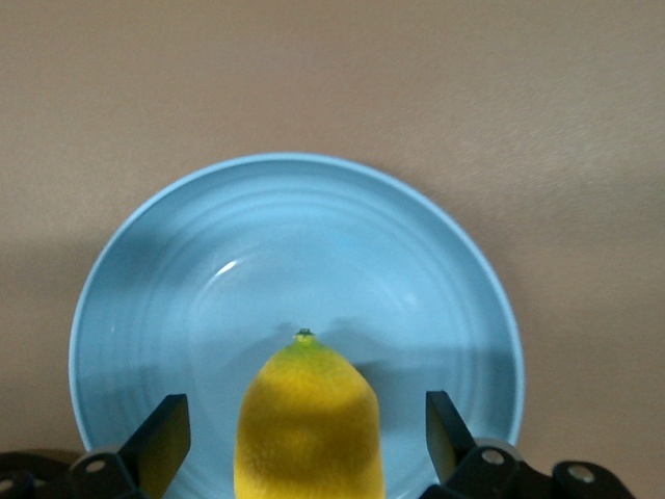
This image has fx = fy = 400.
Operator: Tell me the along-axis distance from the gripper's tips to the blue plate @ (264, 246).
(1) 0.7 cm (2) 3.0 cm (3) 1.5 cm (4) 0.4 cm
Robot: (2) 3.0 cm
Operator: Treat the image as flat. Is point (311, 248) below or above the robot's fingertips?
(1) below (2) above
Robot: (2) above
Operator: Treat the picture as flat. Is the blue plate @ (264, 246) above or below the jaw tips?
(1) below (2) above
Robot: (2) above
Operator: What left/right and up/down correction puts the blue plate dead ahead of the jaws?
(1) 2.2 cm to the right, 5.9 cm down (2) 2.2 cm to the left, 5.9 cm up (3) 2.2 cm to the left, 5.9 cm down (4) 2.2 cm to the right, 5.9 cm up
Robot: (2) 2.2 cm to the left, 5.9 cm up
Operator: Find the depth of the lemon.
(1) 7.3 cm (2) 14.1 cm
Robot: (2) 14.1 cm
